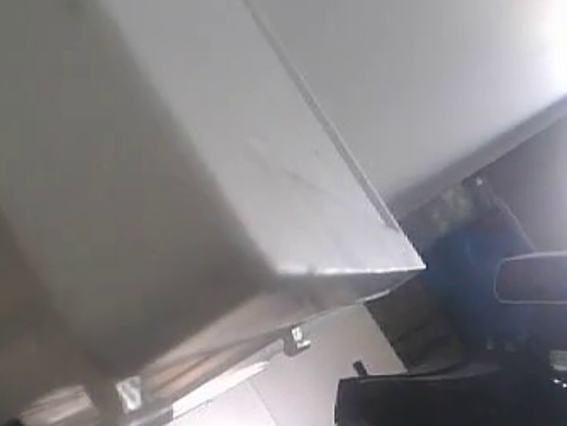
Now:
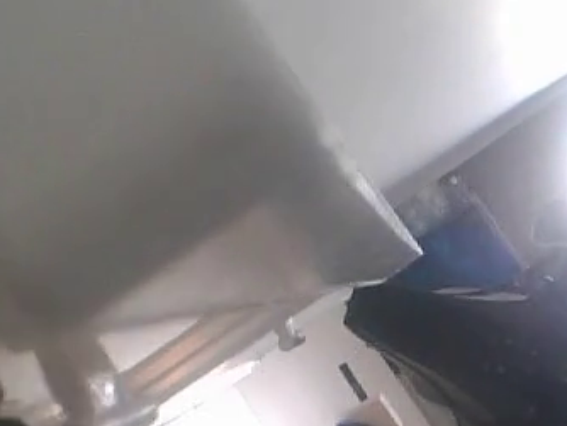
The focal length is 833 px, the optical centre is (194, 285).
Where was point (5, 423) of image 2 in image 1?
on the gripper
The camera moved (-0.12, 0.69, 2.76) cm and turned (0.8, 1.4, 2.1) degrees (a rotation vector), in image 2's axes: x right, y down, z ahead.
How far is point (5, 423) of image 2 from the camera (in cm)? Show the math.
In image 1: it moves with the camera, so can't triangulate
Depth ≈ 10.8 cm
